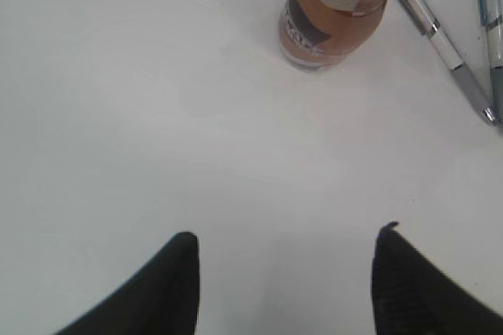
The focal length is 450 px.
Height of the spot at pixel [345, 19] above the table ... 10.5 cm
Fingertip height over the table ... 22.4 cm
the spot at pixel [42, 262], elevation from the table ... 0.0 cm
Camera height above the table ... 34.4 cm
